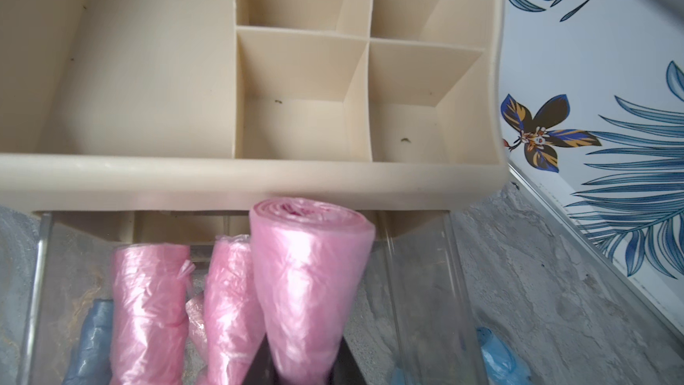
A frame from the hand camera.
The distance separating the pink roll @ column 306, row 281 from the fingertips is 0.037 m.
